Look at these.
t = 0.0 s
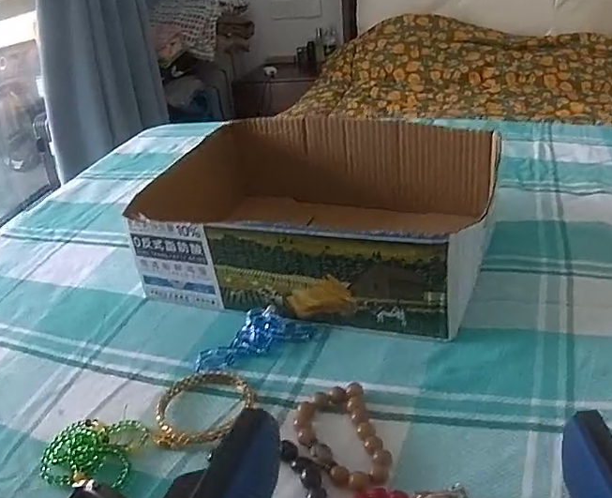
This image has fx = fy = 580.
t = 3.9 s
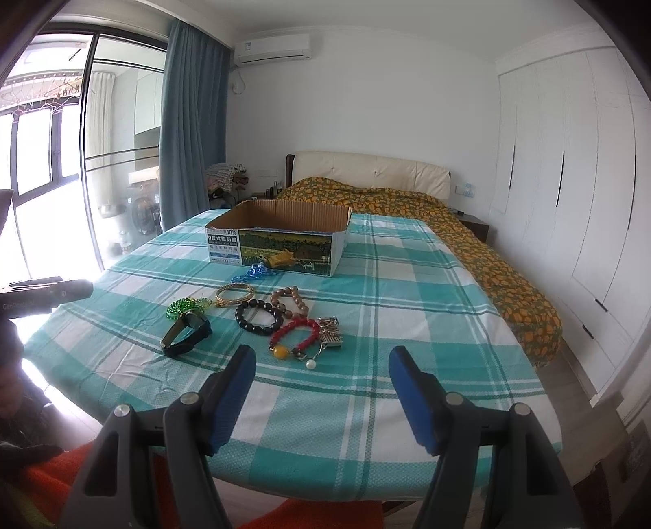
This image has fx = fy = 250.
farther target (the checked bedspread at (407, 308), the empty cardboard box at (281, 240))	The empty cardboard box
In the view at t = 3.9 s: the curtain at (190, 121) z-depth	1.581 m
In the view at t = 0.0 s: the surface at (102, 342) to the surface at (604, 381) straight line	0.381 m
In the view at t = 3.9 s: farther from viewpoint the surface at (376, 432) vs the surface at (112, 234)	The surface at (112, 234)
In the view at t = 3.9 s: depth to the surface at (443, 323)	0.347 m
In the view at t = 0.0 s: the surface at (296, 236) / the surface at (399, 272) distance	0.075 m
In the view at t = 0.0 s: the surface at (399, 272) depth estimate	0.383 m
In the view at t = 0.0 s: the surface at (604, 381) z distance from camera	0.333 m
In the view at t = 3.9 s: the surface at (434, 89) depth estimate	1.891 m
